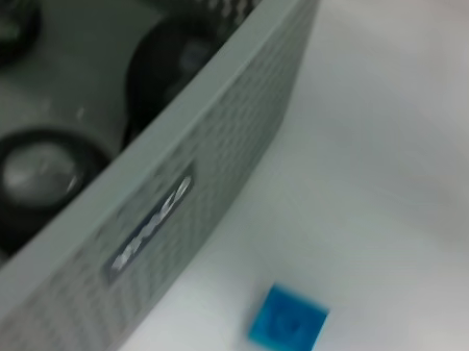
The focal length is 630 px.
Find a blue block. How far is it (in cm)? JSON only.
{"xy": [287, 326], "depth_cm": 31.9}
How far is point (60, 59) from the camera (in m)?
0.40
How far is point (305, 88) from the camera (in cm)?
40.8
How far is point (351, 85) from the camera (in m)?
0.41
